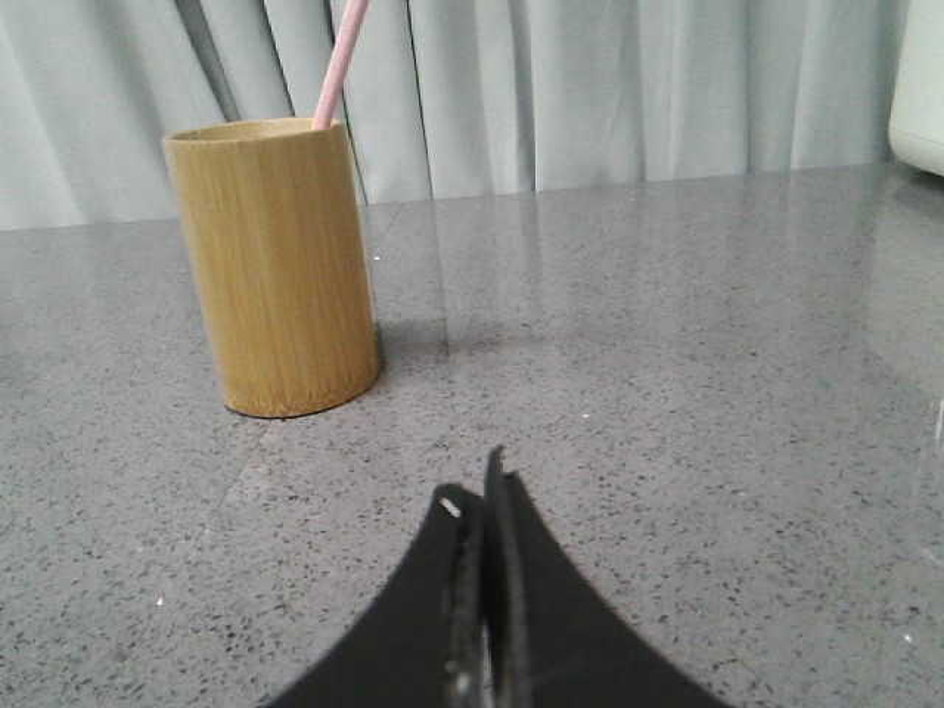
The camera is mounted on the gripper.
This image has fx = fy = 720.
How much farther forward along the gripper's pointing direction is the bamboo holder at [263, 188] than the fingertips? [cm] -> Approx. 21.0 cm.
Are my finger tips less than 59 cm off from the pink chopstick at [348, 43]? -> yes
Determine whether the bamboo holder at [263, 188] is positioned to the right of the gripper in the frame. -> no
Please tell me if, in the camera image, the end effector must shift up or down to be aimed at the bamboo holder at [263, 188]. -> Go up to aim at the bamboo holder at [263, 188].
